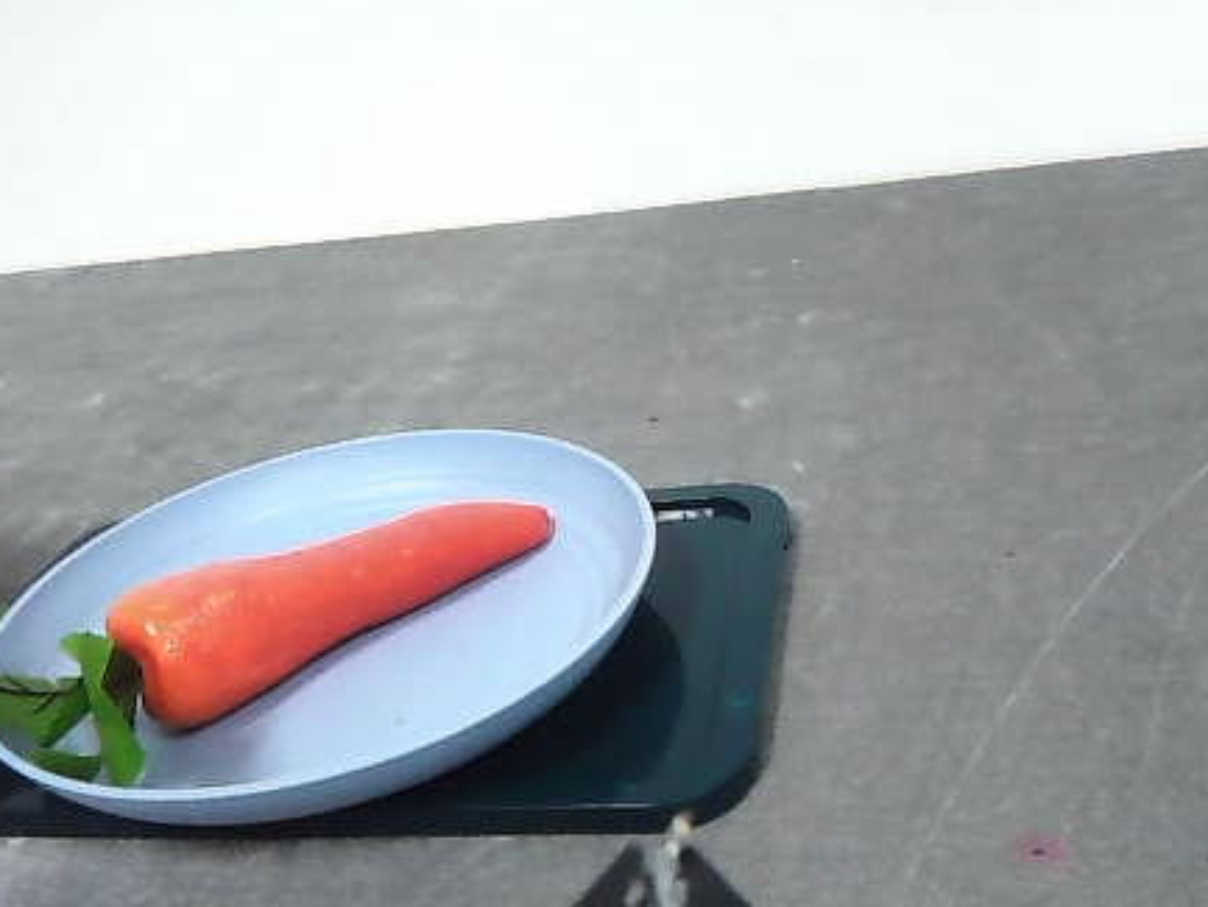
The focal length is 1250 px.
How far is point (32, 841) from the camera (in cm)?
34.2
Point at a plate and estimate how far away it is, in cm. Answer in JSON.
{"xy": [442, 682], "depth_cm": 36.0}
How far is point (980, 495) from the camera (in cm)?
41.5
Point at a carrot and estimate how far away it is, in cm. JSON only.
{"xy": [219, 632], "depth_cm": 34.2}
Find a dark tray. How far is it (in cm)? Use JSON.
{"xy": [657, 738], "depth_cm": 33.0}
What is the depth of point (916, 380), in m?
0.49
